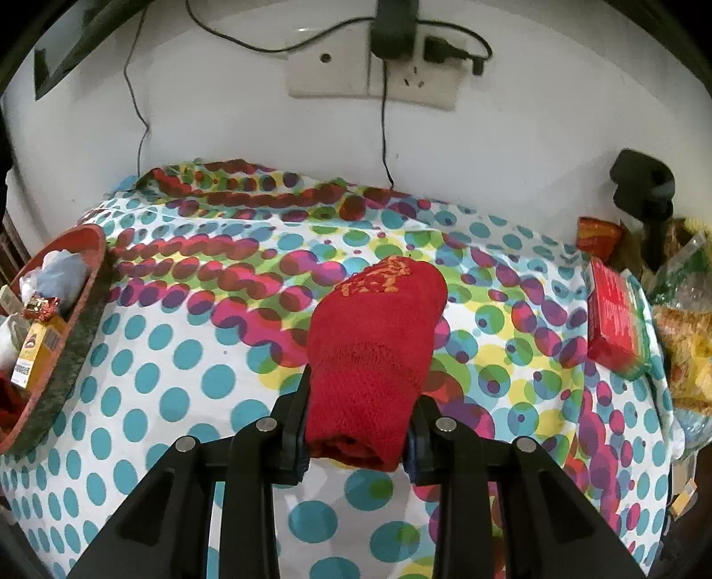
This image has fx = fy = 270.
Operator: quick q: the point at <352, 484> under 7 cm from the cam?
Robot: No.
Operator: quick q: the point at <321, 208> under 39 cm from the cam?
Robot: Yes.
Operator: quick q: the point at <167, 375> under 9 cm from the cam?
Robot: No.
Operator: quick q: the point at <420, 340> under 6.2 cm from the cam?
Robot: No.
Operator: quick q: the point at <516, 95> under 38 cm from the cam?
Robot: Yes.
